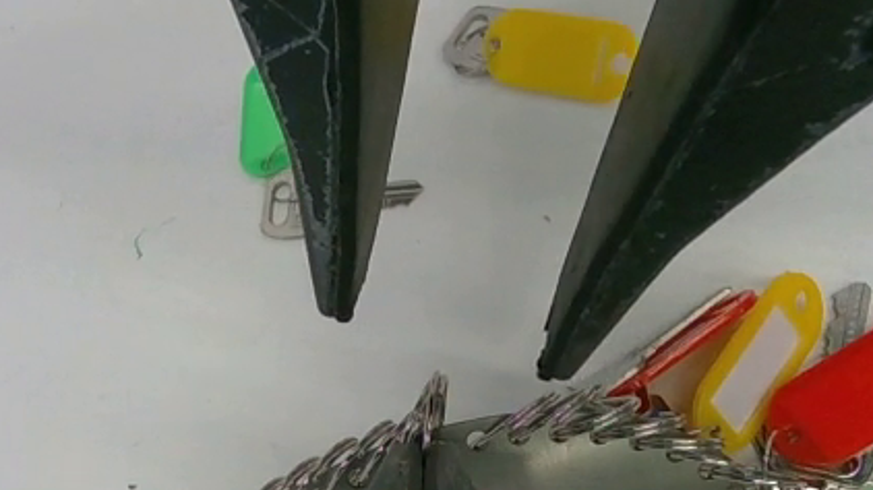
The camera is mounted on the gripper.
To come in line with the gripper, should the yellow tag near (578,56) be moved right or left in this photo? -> Left.
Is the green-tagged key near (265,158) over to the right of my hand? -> Nope.
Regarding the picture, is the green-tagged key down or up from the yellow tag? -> Down.
